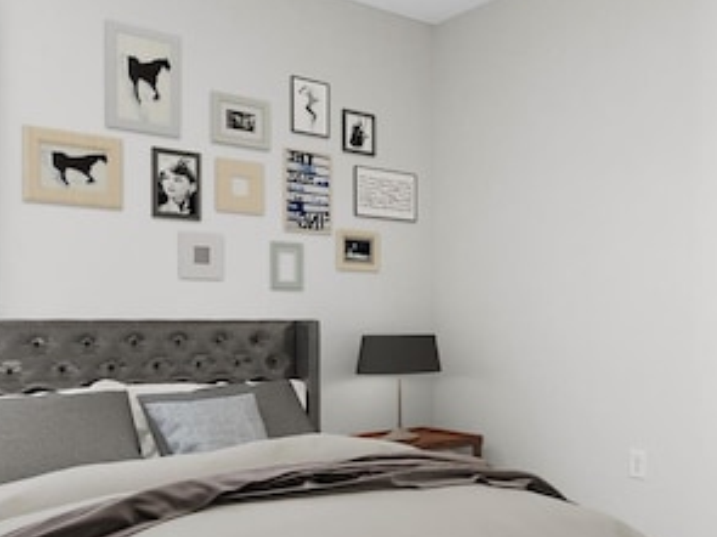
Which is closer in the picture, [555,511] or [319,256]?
[555,511]

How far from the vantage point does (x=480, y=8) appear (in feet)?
15.7

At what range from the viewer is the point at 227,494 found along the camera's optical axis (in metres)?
2.01

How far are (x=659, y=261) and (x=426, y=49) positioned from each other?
1994 mm

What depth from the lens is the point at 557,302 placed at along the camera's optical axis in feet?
14.0

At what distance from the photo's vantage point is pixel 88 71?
3.61 meters

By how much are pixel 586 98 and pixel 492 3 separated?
2.94 feet

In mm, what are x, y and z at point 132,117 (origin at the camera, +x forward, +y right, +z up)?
(3714, -1046, 686)

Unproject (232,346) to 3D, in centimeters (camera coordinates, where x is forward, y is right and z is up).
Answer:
(388, -62, -38)

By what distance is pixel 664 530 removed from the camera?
377 cm

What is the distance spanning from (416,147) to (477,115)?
0.40m

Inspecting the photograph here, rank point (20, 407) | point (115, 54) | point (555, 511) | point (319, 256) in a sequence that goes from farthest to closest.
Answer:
point (319, 256) → point (115, 54) → point (20, 407) → point (555, 511)

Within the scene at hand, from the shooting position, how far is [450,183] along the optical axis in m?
4.86

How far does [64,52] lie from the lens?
3.55 metres

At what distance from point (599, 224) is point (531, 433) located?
3.75 feet

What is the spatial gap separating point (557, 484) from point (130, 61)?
2.96m

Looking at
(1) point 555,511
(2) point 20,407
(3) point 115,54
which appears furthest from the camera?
(3) point 115,54

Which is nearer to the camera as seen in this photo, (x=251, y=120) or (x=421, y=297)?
(x=251, y=120)

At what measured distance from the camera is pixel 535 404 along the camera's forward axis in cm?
432

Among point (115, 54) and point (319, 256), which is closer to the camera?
point (115, 54)

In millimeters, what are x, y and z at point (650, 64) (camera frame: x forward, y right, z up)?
(3952, 1331, 929)

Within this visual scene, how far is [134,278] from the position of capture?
12.0ft

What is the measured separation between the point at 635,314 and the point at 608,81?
3.73ft
